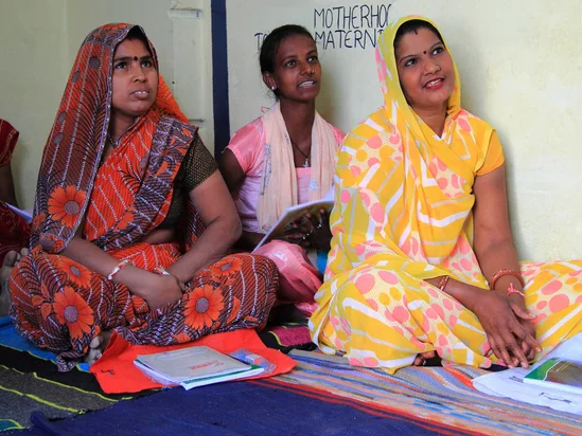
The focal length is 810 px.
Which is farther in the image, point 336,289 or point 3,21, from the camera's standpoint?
point 3,21

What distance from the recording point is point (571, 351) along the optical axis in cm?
272

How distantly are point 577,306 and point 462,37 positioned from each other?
1265 mm

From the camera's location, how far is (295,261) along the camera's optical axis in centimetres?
346

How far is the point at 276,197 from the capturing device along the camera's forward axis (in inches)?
152

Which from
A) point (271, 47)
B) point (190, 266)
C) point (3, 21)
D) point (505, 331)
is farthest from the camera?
point (3, 21)

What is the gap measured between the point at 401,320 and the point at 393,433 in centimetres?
62

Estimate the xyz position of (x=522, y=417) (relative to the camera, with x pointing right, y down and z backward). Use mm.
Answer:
(651, 563, -2281)

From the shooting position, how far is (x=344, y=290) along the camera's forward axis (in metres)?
2.84

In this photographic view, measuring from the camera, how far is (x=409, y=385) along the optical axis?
2.61m

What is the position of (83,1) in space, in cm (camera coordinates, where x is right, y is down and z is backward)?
(-137, -143, -536)

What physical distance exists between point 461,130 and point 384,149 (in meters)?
0.35

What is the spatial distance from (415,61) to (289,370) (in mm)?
1262

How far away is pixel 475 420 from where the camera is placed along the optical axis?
225 centimetres

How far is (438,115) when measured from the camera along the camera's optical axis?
3.19 metres

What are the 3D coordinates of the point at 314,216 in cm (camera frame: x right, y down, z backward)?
(10, -1, -349)

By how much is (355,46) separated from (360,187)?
47.1 inches

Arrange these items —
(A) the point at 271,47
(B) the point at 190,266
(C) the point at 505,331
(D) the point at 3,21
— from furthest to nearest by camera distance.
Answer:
1. (D) the point at 3,21
2. (A) the point at 271,47
3. (B) the point at 190,266
4. (C) the point at 505,331

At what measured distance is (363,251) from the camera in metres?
2.94

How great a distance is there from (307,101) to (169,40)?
129cm

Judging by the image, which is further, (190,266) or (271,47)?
(271,47)

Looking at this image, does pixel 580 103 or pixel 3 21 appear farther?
pixel 3 21

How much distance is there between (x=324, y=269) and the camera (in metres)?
3.57
